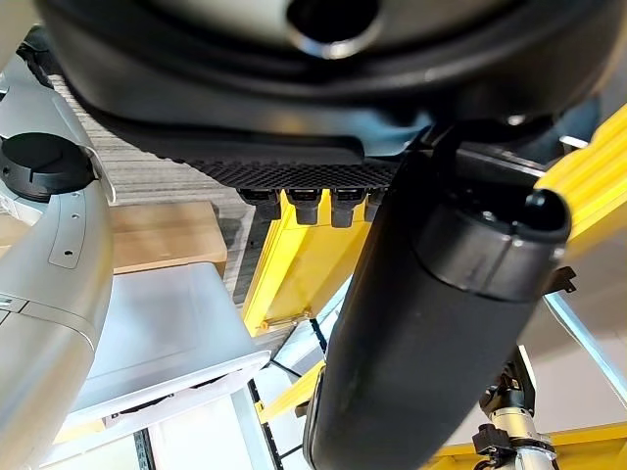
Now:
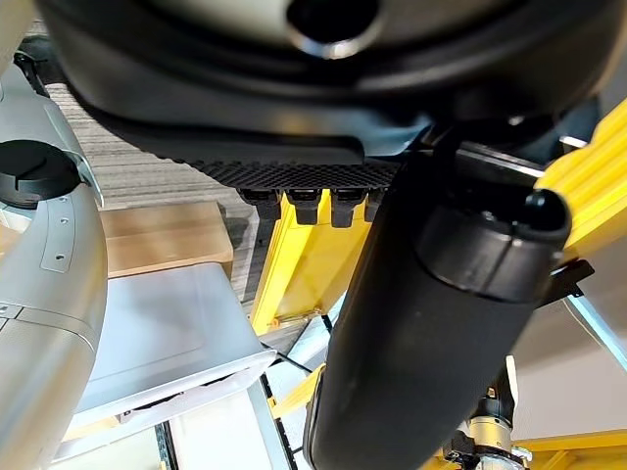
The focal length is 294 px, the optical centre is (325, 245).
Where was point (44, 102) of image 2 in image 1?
[51, 94]
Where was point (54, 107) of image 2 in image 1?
[61, 99]
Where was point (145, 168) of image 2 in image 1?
[140, 165]
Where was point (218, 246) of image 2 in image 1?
[212, 246]
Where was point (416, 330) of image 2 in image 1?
on the gripper
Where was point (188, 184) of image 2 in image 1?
[183, 183]
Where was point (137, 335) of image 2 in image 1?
[128, 334]
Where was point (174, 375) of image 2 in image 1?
[167, 375]
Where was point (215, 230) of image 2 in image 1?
[208, 230]
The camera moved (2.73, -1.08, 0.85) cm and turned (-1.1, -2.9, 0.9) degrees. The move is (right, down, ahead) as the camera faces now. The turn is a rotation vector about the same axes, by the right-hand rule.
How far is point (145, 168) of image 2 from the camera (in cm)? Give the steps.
Same point in image 1: (140, 165)
Lens distortion: small
Corrected for the turn = (140, 165) rotated by (1.1, 2.9, -0.9) degrees = (158, 164)
Parallax in x = 158 − 145 = 13 px
Pixels from centre = 158 − 325 = -167 px
Depth = (focal length × move right − pixels from centre × move ahead) / parallax = (294 × 2.73 − (-167) × 0.85) / 13 = (802.62 − (-141.95)) / 13 = 944.57 / 13 = 72.7 cm
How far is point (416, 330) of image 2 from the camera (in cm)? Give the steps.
Same point in image 1: it moves with the camera, so can't triangulate
Estimated depth ≈ 6.5 cm
